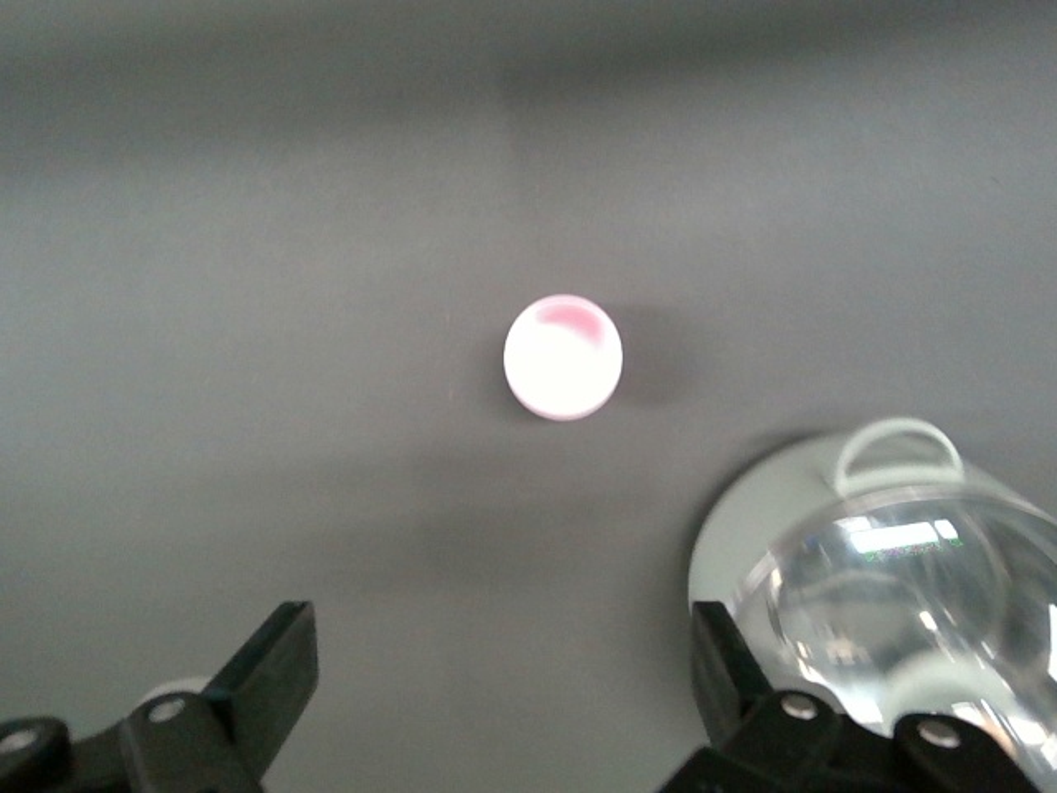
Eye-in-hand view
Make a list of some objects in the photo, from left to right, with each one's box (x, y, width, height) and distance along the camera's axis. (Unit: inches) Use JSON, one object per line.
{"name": "white round object", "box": [504, 294, 119, 127], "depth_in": 17.7}
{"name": "white round object", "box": [689, 416, 333, 190], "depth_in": 16.2}
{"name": "clear plastic lid container", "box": [730, 486, 327, 305], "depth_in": 18.2}

